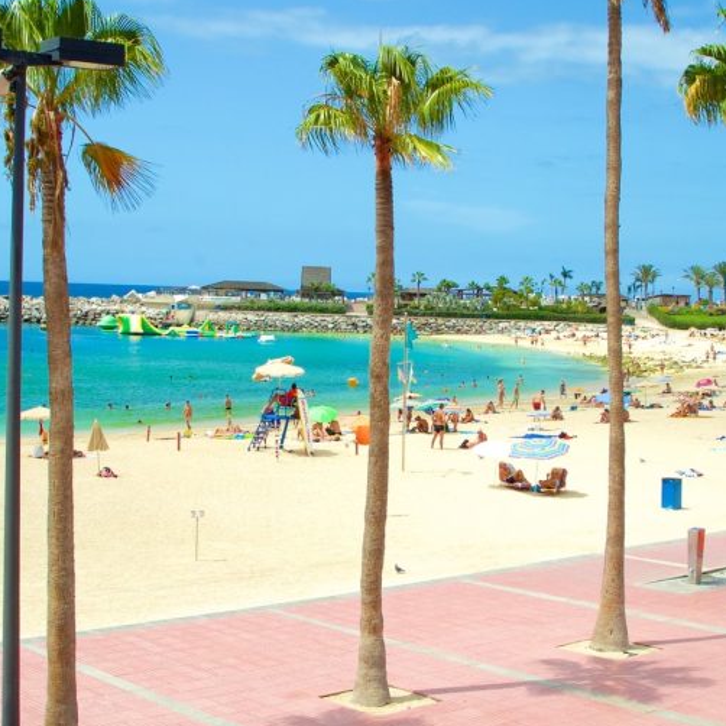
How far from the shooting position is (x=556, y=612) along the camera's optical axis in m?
15.8

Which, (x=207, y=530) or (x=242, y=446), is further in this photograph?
(x=242, y=446)

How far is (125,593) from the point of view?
17.1m

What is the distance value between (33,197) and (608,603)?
786 centimetres

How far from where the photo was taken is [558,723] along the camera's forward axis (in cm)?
1110

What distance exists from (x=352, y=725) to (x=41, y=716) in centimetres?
287

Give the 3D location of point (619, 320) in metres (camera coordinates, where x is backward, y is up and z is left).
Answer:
(-13.91, 0.49, -2.97)

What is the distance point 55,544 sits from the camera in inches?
395

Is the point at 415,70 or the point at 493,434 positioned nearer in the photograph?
the point at 415,70

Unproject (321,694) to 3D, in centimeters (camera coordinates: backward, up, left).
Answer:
(-1204, -330, 41)

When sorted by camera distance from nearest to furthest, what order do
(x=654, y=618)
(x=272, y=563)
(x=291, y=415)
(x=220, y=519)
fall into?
(x=654, y=618)
(x=272, y=563)
(x=220, y=519)
(x=291, y=415)

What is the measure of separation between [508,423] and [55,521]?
3905 cm

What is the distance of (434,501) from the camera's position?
26829mm

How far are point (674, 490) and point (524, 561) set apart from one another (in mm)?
7211

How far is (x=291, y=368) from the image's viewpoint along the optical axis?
37303mm

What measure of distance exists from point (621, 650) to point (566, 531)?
30.5ft

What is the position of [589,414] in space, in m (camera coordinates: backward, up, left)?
(-53.27, -2.28, -10.03)

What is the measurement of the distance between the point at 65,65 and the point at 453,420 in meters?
36.1

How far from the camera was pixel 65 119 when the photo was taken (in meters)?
9.97

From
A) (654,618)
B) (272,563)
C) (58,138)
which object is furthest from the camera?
(272,563)

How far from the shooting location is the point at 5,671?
7.77 m

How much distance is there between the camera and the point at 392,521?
23.8 meters

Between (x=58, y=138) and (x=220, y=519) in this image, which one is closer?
(x=58, y=138)
